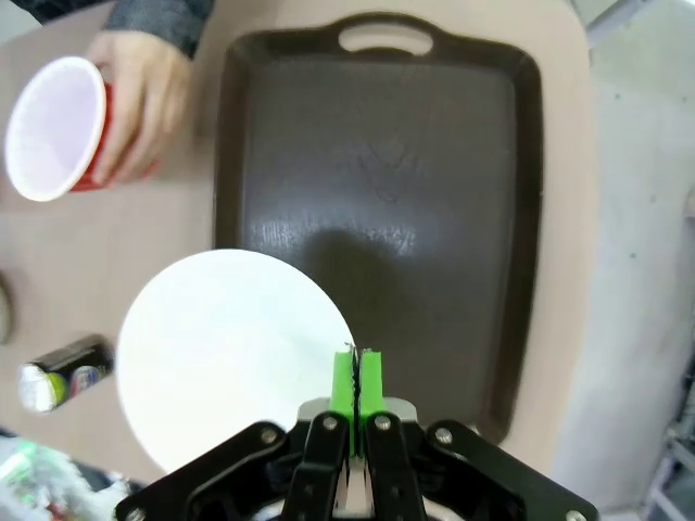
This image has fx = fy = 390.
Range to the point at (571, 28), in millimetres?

Somewhere near 311 mm.

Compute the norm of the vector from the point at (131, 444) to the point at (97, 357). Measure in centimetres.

Close to 12.8 cm.

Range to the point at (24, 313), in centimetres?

Maybe 37.6 cm.

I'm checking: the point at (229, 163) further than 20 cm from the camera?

Yep

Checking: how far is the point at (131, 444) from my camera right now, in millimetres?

I'd estimate 390 mm.

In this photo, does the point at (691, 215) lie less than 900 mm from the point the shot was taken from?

Nope

